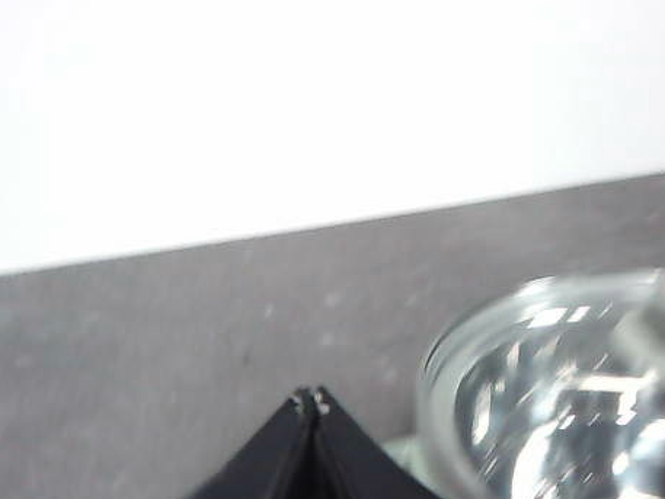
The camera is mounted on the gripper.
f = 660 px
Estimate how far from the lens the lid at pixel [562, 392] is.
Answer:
The lid at pixel [562, 392] sits about 15.1 in away.
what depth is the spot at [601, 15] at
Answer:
I'd estimate 31.9 in.
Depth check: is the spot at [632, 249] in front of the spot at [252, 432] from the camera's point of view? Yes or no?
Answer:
no
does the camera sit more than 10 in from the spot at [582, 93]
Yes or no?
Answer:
yes
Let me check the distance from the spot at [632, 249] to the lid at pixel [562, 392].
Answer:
About 14.3 in apart.
